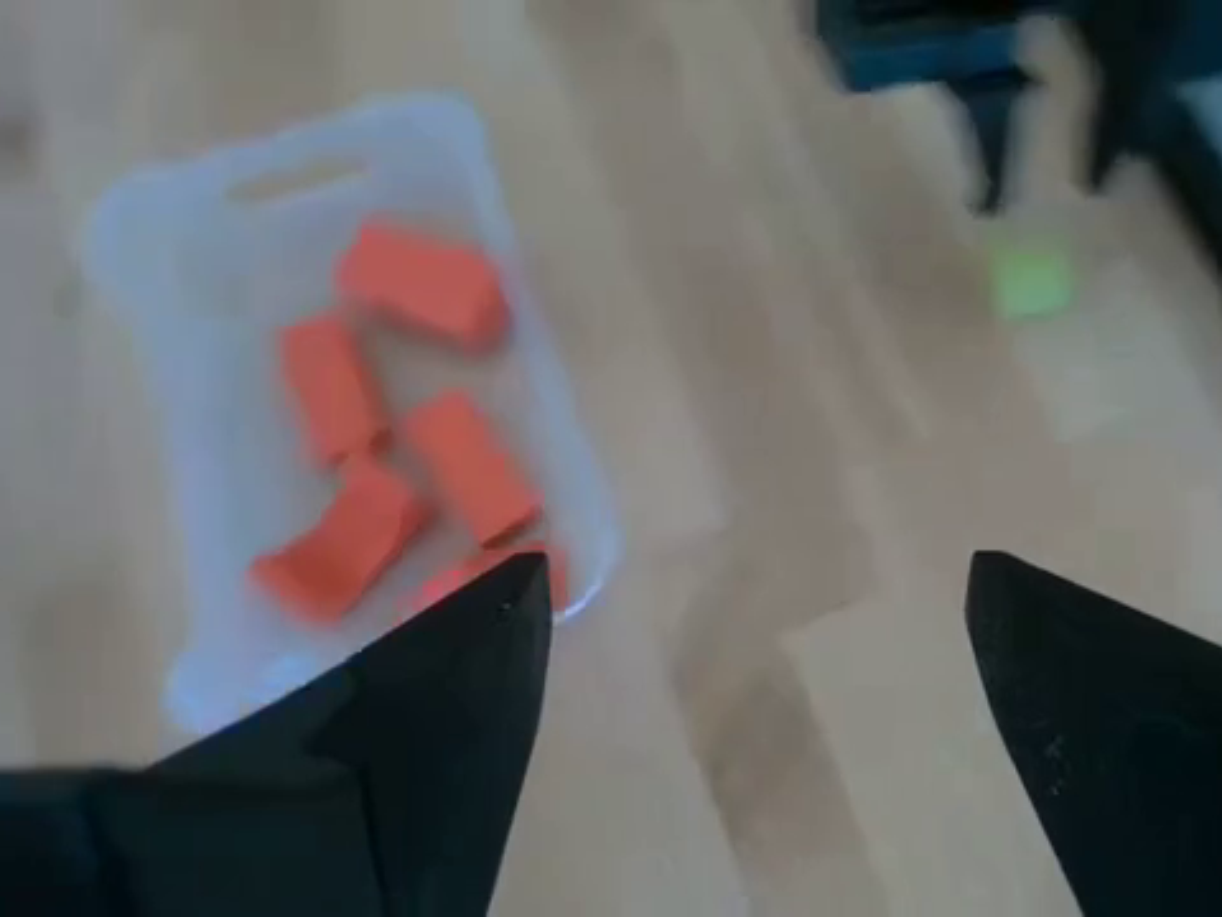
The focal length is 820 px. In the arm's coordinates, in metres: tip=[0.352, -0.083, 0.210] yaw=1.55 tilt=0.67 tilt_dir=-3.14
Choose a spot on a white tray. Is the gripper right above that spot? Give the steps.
White tray: at (210, 245)
Going straight down, the gripper lands at: (722, 682)
Offset right in the picture ~ -0.198 m
Offset up in the picture ~ 0.159 m
Picture right, in the arm's axes = (cos(yaw), sin(yaw)) = (cos(1.55), sin(1.55)) = (0.021, 1.000)
Picture up, in the arm's axes = (-sin(yaw), cos(yaw)) = (-1.000, 0.021)
Move = offset right * picture right + offset up * picture up = -0.198 * (0.021, 1.000) + 0.159 * (-1.000, 0.021) = (-0.163, -0.195) m
New position = tip + move = (0.352, -0.083) + (-0.163, -0.195) = (0.189, -0.278) m
Distance to move = sqrt((-0.163)**2 + (-0.195)**2) = 0.254 m
Lined up (within 0.02 m)? 0.254 >= 0.02, so no
